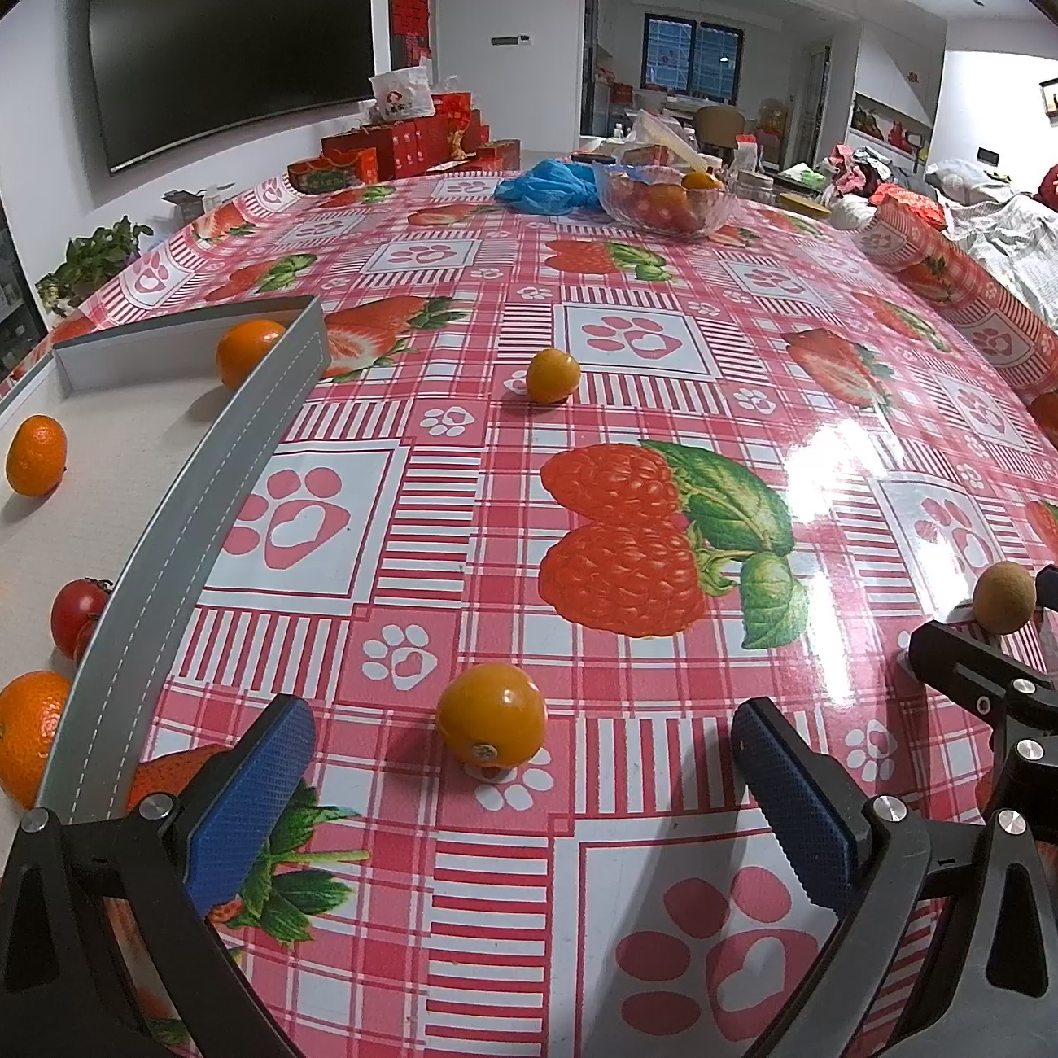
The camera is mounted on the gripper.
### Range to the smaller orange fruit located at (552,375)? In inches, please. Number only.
7.1

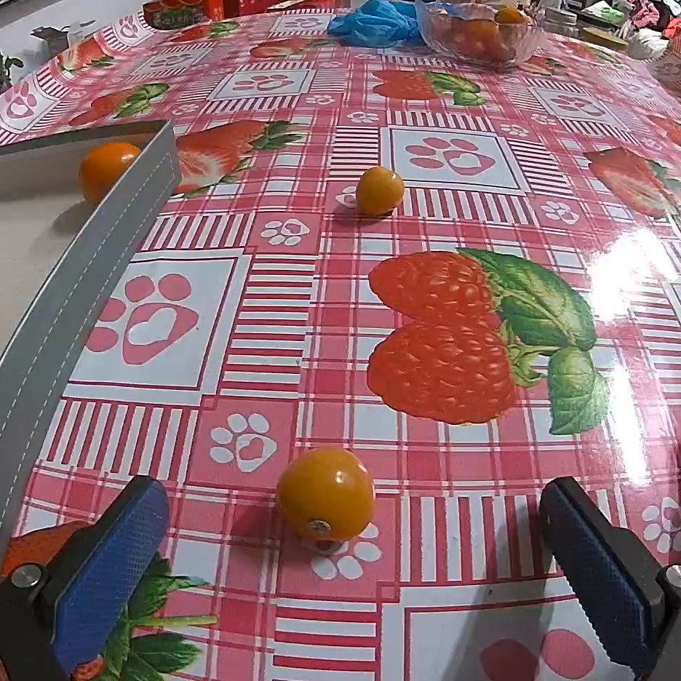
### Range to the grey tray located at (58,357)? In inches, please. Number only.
5.1

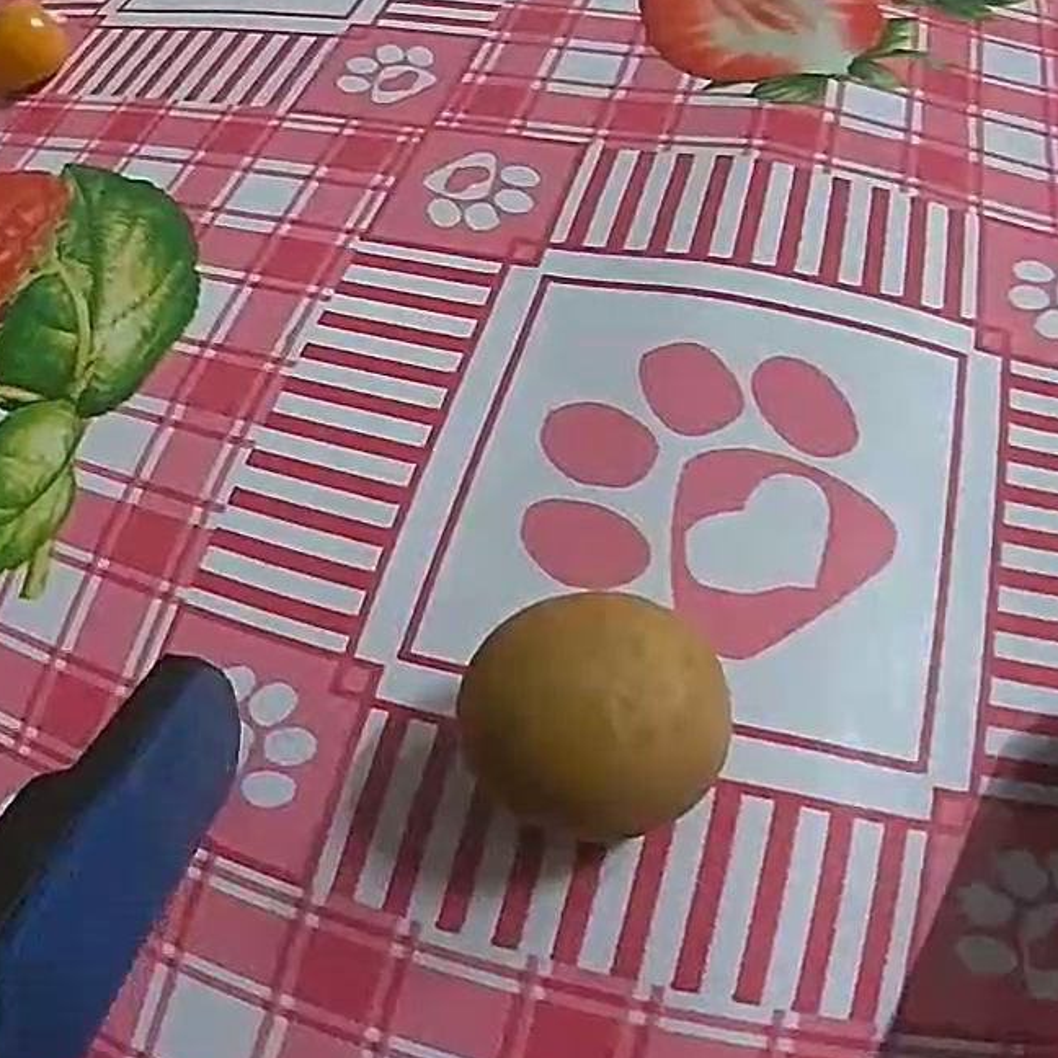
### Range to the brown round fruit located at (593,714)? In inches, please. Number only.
3.5

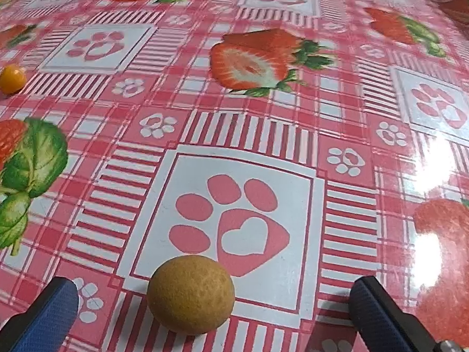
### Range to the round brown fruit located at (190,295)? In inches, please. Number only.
3.5

